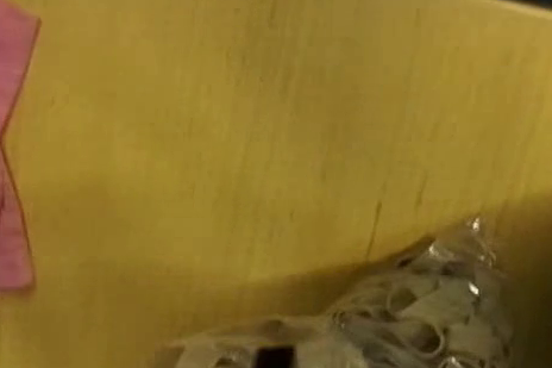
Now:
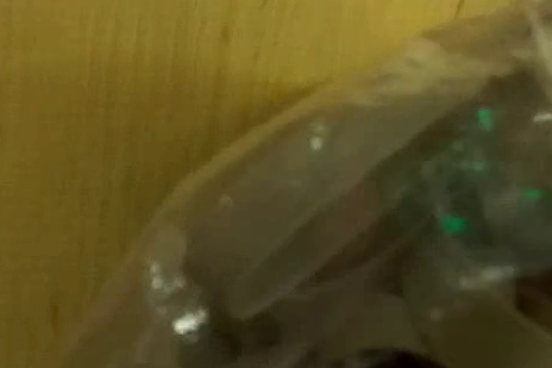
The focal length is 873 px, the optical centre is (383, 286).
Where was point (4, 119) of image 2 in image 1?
[136, 283]
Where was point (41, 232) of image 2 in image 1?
[149, 340]
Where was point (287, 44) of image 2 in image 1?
[281, 258]
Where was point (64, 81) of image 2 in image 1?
[168, 267]
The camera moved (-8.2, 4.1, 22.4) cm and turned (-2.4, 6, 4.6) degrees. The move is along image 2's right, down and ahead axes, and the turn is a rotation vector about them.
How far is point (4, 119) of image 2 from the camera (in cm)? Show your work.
Same point in image 1: (136, 283)
Lens distortion: small
Without the rotation = (136, 283) rotated by (2.4, -6, -4.6) degrees = (33, 270)
Parallax in y = 270 - 119 = 151 px
Pixels from centre = 270 - 286 = -16 px
Depth = (focal length * move down - pixels from centre * move ahead) / parallax = (873 * 4.1 - (-16) * 22.4) / 151 = (3579.3 - (-358.4)) / 151 = 3937.7 / 151 = 26.1 cm
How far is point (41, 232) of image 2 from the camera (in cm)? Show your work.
Same point in image 1: (149, 340)
Lens distortion: small
Without the rotation = (149, 340) rotated by (2.4, -6, -4.6) degrees = (52, 328)
Parallax in y = 328 - 232 = 96 px
Pixels from centre = 328 - 286 = 42 px
Depth = (focal length * move down - pixels from centre * move ahead) / parallax = (873 * 4.1 - 42 * 22.4) / 96 = (3579.3 - 940.8) / 96 = 2638.5 / 96 = 27.5 cm
